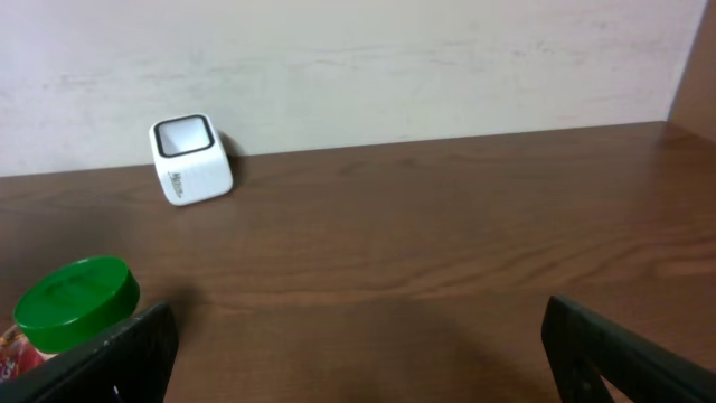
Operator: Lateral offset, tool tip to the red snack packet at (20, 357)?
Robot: left by 251 mm
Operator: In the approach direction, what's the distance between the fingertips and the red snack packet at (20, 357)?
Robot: 123 mm
